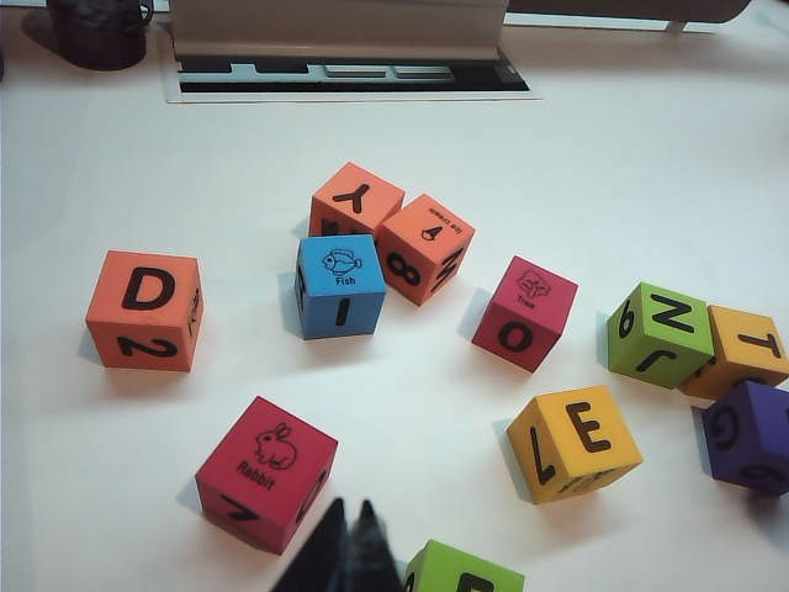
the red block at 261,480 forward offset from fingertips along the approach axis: 12.9 cm
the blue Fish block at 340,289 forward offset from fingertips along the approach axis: 24.5 cm
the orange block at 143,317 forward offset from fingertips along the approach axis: 20.1 cm
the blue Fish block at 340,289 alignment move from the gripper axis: 3.4 cm to the left and 8.6 cm down
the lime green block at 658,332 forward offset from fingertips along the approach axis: 26.3 cm
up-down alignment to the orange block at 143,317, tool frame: 8.1 cm down
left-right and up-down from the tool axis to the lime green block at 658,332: 18.1 cm to the right and 12.9 cm down
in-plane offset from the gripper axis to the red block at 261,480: 6.1 cm to the left and 13.0 cm down
